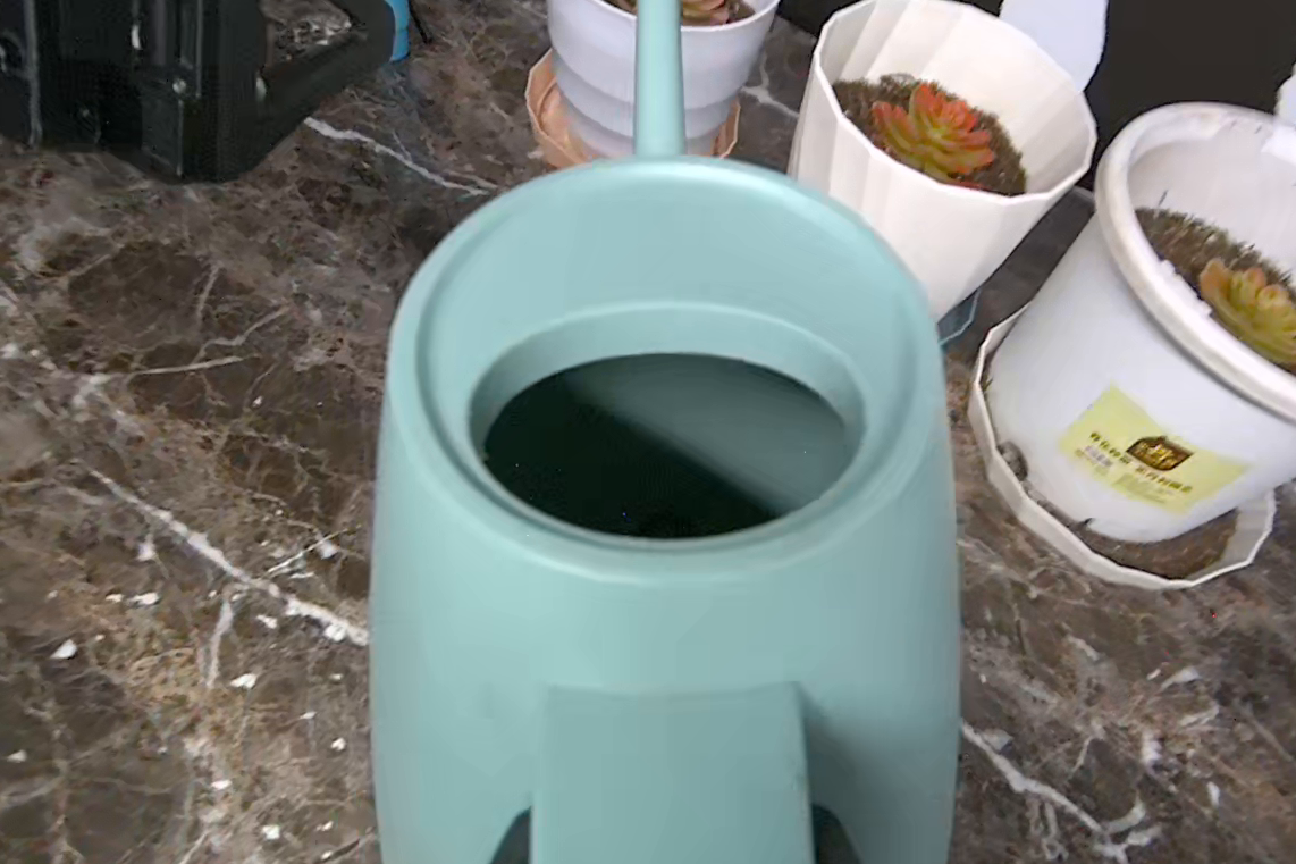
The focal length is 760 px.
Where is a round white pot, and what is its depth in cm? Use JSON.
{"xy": [950, 227], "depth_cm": 34.2}
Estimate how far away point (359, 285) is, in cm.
40.7
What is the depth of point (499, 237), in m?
0.103
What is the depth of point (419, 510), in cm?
8.5
